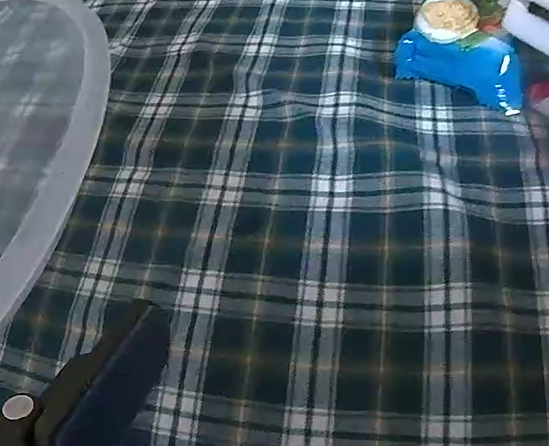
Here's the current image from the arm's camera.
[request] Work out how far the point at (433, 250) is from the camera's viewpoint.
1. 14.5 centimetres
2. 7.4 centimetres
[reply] 1
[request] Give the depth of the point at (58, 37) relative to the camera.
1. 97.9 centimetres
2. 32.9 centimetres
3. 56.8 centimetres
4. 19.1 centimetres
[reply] 4
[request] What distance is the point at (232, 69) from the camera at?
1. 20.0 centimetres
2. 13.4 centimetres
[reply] 1
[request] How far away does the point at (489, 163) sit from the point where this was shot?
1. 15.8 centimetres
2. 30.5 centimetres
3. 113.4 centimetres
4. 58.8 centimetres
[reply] 1
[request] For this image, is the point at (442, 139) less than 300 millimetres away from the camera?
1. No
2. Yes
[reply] 2
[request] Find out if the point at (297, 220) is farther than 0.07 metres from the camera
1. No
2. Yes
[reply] 2
